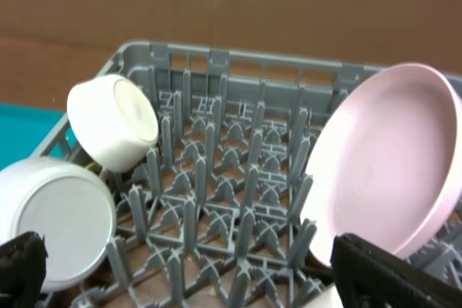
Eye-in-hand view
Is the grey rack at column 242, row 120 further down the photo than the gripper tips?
no
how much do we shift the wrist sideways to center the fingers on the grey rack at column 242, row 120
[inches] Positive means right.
3.2
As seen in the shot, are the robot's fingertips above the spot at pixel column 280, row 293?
yes
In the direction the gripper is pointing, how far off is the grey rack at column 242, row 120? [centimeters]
37.1
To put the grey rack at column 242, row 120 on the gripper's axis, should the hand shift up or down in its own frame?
down
